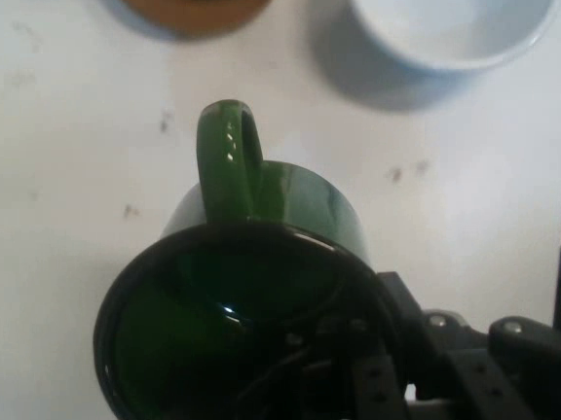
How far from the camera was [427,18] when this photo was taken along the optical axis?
1.438 feet

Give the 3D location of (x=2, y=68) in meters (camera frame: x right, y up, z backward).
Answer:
(-0.205, 0.105, -0.435)

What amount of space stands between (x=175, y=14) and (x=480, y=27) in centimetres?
21.7

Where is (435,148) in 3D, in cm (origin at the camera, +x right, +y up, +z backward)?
(11.4, 4.5, -43.5)

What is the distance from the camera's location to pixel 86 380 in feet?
1.344

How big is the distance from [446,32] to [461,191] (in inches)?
4.55

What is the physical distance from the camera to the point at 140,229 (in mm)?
422

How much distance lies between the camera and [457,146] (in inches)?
17.14

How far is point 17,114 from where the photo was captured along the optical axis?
0.431 metres

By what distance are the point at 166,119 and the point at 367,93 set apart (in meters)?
0.150

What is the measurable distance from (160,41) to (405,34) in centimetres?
18.1

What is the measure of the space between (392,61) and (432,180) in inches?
3.70

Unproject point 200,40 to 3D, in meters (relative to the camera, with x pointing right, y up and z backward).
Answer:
(-0.060, 0.127, -0.441)

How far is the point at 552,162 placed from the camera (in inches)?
17.15

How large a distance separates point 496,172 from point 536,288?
0.087 meters

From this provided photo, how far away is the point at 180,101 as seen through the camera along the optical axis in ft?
1.427

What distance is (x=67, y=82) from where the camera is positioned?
1.427ft

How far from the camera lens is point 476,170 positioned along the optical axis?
43.3 centimetres
